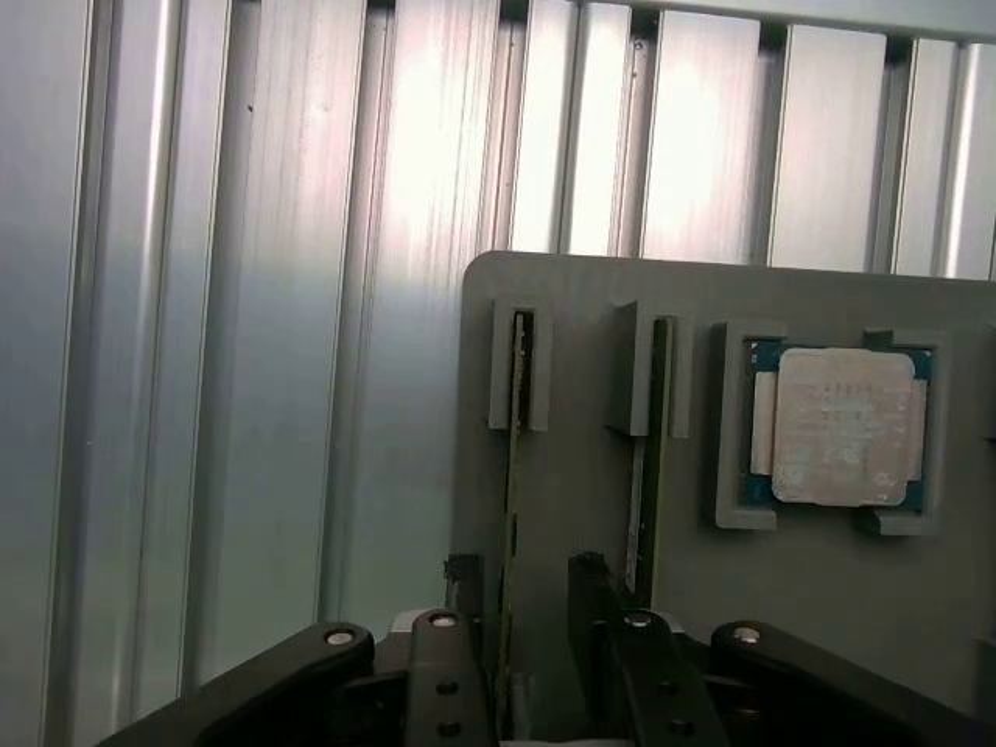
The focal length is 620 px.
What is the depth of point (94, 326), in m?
0.18
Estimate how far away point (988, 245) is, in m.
0.19
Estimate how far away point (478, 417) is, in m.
0.18
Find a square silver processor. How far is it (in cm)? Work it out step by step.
Position in the image: (845, 447)
Opposite edges: (755, 422), (921, 431)
Size in pixels = √((921 − 755)² + (431 − 422)²) = 166 px
Physical size ≈ 4.7 cm
Depth = focal length × physical size / size in pixels = 620 × 4.7 / 166 = 17.6 cm
